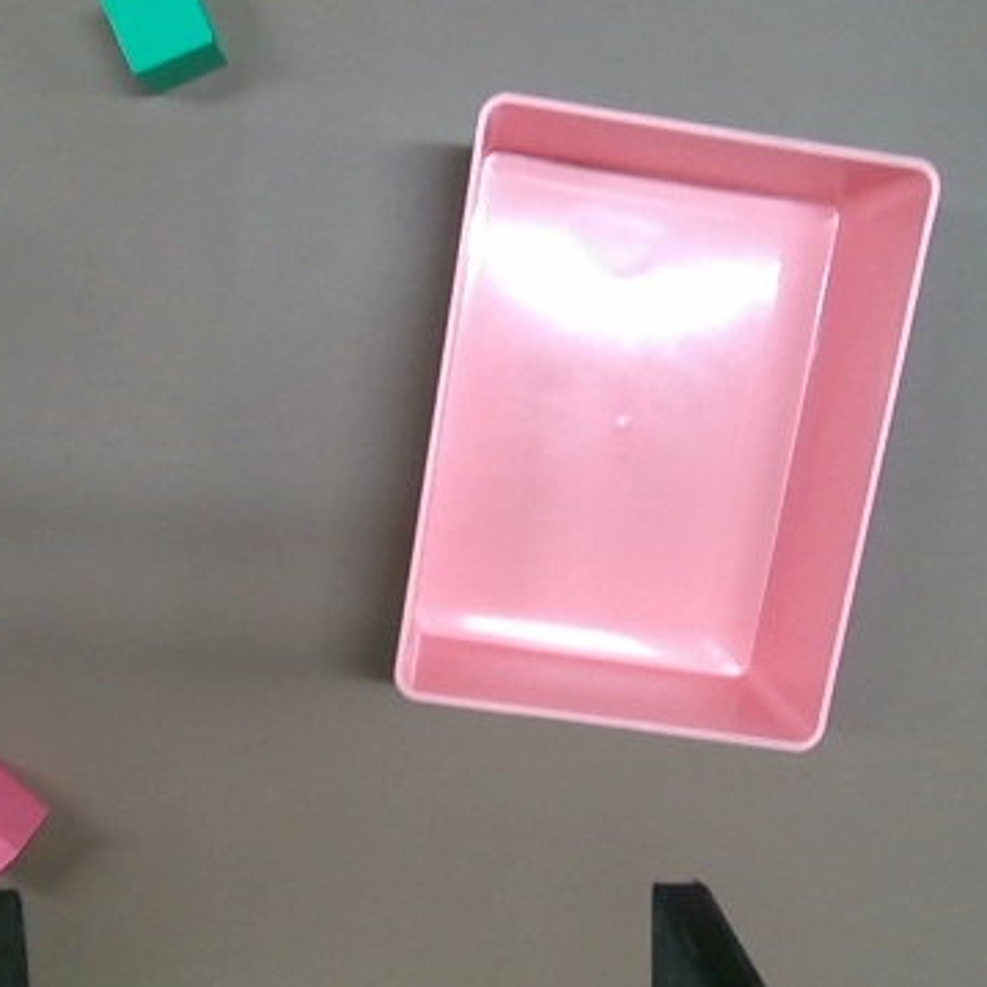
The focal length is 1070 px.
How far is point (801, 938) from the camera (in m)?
0.722
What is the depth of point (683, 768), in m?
0.701
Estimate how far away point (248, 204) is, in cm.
64.3
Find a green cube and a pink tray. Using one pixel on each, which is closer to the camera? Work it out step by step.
Green cube: pixel (163, 28), depth ≈ 57.7 cm
Pink tray: pixel (683, 295), depth ≈ 65.1 cm
Compare the depths: 57.7 < 65.1
Closer: green cube
